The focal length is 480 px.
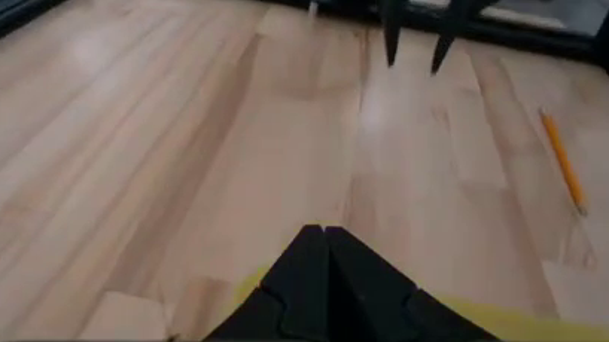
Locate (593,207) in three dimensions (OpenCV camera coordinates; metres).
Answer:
(0.245, 0.031, 0.417)

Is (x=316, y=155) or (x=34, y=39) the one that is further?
(x=34, y=39)

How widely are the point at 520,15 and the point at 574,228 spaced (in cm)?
47.3

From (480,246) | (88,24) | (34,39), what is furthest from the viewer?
(88,24)

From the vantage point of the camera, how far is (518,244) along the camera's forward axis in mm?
362

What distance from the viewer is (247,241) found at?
1.048ft

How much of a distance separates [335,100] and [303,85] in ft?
0.133

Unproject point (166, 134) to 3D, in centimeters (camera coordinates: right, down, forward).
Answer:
(-11.7, -3.1, 40.2)

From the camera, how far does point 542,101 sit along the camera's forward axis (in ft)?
1.857

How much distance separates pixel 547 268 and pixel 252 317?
0.338 m

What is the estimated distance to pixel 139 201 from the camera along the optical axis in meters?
0.332

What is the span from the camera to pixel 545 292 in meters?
0.328

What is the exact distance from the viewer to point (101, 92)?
440 mm

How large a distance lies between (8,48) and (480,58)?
1.851 feet

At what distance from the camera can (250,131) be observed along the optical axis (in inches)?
16.76

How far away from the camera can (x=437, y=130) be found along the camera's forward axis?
47.9 cm

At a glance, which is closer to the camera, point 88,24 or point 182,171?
point 182,171

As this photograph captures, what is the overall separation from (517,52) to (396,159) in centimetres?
37.3

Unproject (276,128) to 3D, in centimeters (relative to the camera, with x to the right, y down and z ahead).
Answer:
(-2.6, -3.8, 43.4)

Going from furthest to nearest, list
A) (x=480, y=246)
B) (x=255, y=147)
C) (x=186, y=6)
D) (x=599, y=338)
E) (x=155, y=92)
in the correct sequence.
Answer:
(x=186, y=6), (x=155, y=92), (x=255, y=147), (x=480, y=246), (x=599, y=338)

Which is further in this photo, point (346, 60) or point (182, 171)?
point (346, 60)

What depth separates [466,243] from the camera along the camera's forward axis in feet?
1.163

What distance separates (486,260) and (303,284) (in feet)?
0.985
